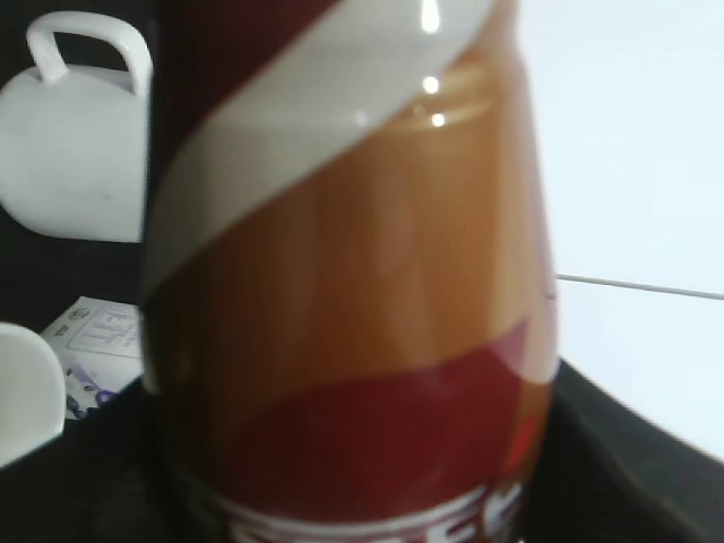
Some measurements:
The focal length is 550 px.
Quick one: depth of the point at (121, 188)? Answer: It's about 0.202 m away.
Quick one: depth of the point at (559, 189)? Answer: It's about 0.266 m away.
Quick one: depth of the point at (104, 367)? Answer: It's about 0.232 m away.
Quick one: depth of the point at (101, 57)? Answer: It's about 0.232 m away.
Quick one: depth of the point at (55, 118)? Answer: It's about 0.200 m away.
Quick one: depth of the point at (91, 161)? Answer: It's about 0.200 m away.
